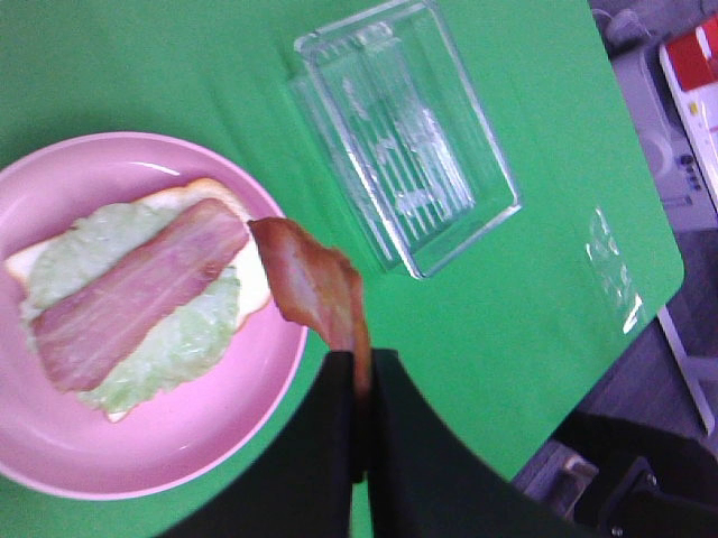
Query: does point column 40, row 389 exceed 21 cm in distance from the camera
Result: Yes.
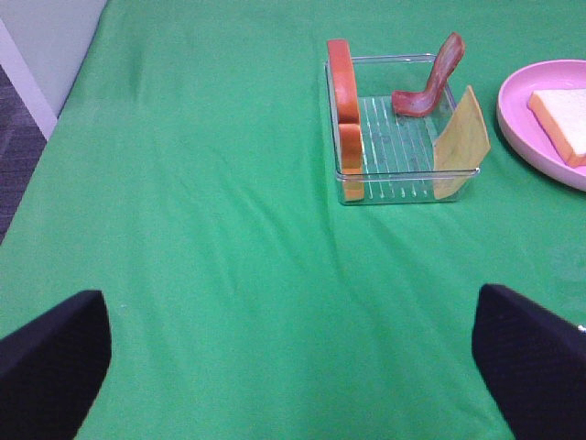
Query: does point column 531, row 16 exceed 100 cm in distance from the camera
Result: No.
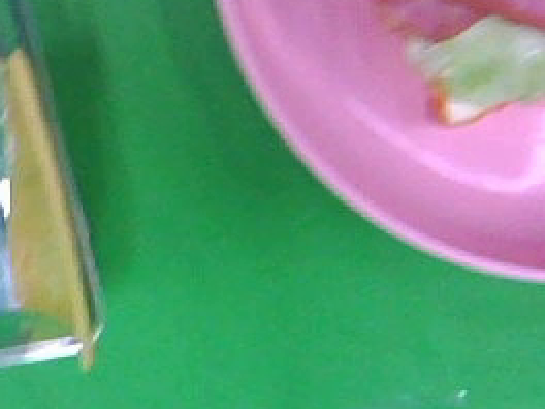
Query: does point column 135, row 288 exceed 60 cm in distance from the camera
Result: No.
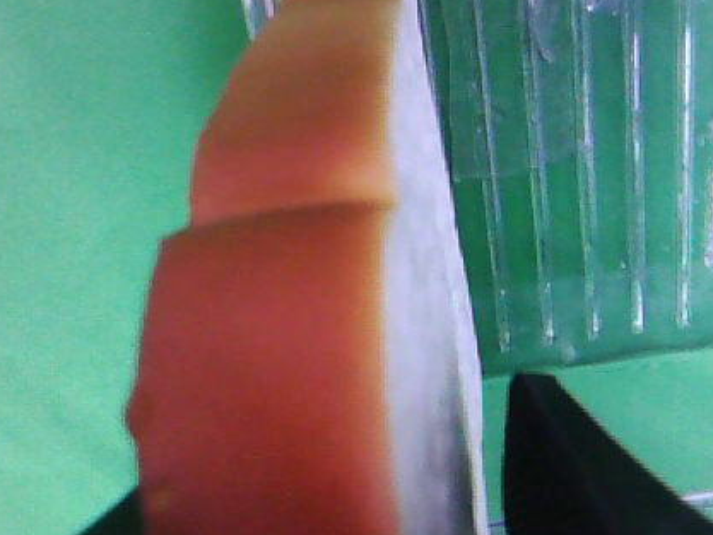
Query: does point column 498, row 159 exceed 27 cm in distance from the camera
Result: No.
